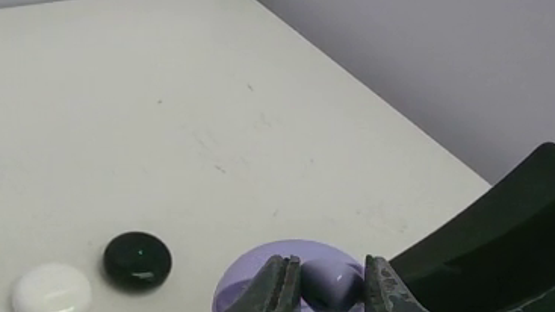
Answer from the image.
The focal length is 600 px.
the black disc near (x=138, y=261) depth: 42 centimetres
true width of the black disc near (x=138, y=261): 5 centimetres
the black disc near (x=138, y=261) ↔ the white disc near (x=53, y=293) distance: 6 centimetres
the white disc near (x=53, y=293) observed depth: 38 centimetres
